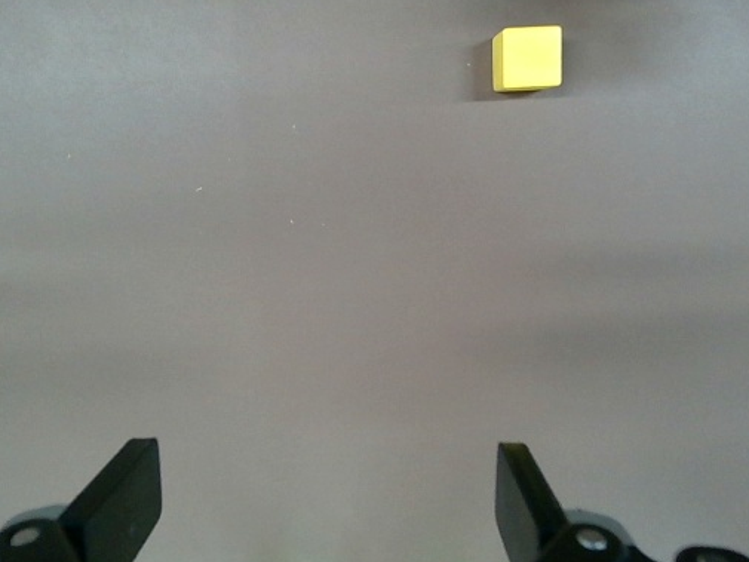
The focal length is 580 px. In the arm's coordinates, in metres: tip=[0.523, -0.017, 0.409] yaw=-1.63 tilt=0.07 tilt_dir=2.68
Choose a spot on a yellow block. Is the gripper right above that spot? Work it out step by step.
Yellow block: at (527, 52)
Going straight down, the gripper lands at: (367, 234)
Error right in the picture ~ 0.138 m
Error up in the picture ~ 0.163 m
Picture right, in the arm's axes = (cos(yaw), sin(yaw)) = (cos(-1.63), sin(-1.63)) = (-0.059, -0.998)
Picture up, in the arm's axes = (-sin(yaw), cos(yaw)) = (0.998, -0.059)
Move = error right * picture right + error up * picture up = 0.138 * (-0.059, -0.998) + 0.163 * (0.998, -0.059) = (0.155, -0.147) m
New position = tip + move = (0.523, -0.017) + (0.155, -0.147) = (0.678, -0.164) m
Distance to move = sqrt(0.155**2 + (-0.147)**2) = 0.214 m
Lined up (within 0.02 m)? 0.214 >= 0.02, so no
